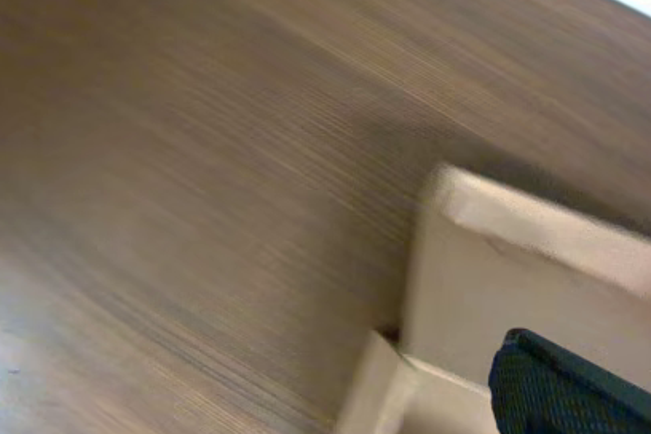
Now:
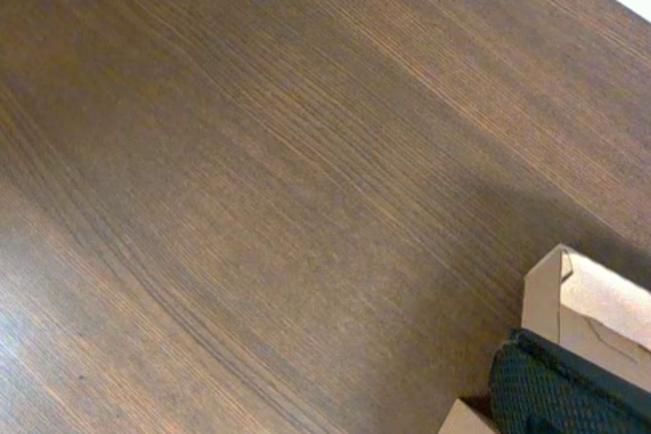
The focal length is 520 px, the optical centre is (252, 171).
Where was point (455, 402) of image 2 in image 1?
[370, 334]
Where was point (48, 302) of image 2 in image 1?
out of view
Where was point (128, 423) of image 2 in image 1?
[65, 409]
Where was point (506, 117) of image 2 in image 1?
[387, 56]
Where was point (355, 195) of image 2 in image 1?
[253, 153]
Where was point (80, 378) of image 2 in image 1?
[13, 373]
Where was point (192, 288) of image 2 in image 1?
[109, 267]
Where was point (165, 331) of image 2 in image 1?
[89, 313]
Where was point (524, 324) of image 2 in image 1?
[426, 250]
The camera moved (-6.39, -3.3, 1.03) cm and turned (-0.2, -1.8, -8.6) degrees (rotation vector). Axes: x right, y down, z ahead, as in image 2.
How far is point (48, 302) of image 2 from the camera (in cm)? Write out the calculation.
Match in image 1: out of view, so can't triangulate
Depth ≈ 41.7 cm
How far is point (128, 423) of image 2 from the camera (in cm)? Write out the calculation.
Match in image 1: (65, 409)
Lens distortion: small
Without the rotation = (65, 409) rotated by (0.2, 1.8, 8.6) degrees = (51, 375)
Parallax in x = 51 - 128 = -77 px
Pixels from centre = 51 - 252 = -201 px
Depth = (focal length × move right - pixels from centre × move ahead) / parallax = (520 × (-6.39) - (-201) × 1.03) / (-77) = (-3322.8 - (-207.03)) / (-77) = -3115.77 / (-77) = 40.5 cm
